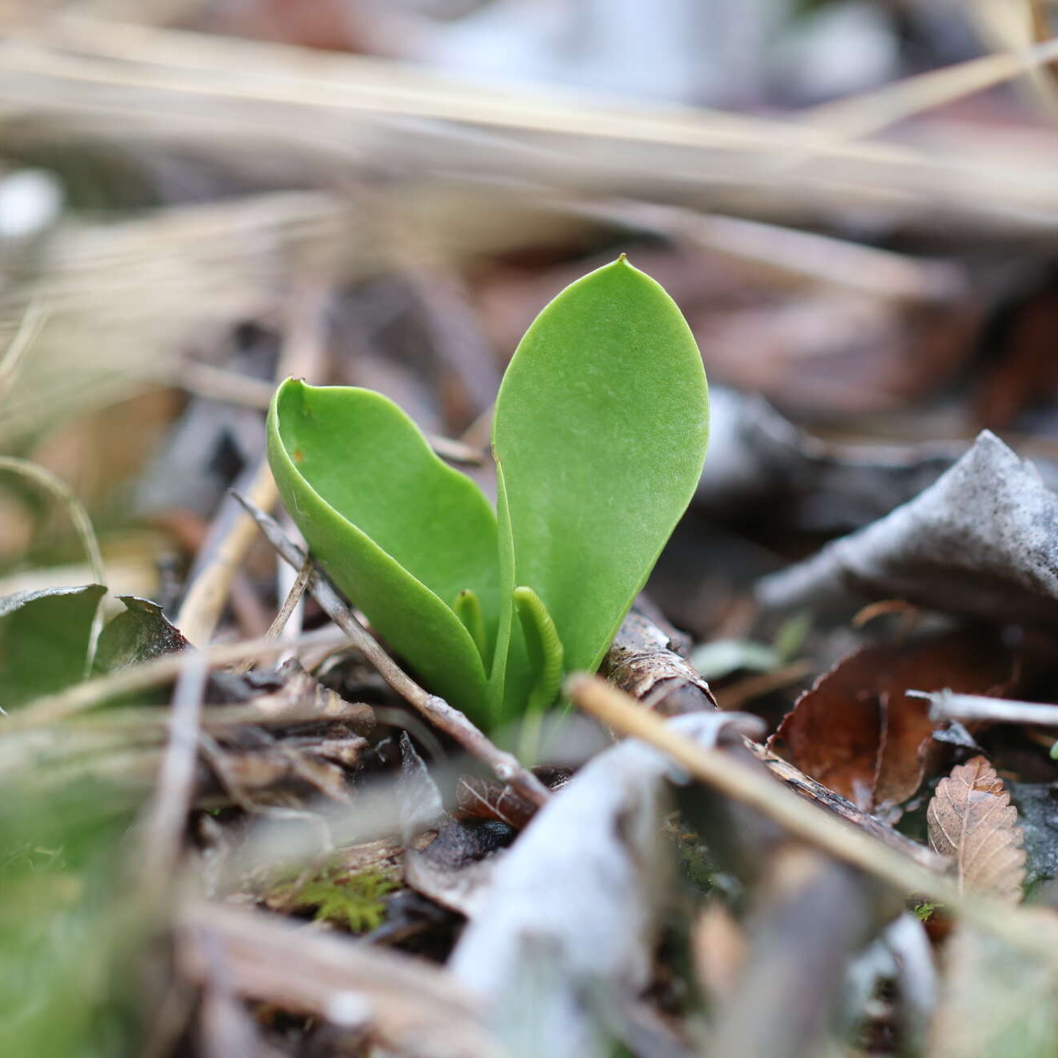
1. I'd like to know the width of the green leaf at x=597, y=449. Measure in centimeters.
1.8
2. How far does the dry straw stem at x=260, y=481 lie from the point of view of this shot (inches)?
7.3
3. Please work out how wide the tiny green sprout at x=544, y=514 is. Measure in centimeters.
3.8
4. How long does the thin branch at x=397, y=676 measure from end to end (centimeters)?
3.7
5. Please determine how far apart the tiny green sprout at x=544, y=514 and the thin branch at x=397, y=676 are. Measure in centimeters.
2.1
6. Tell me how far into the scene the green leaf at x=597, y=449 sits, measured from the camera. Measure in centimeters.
13.8
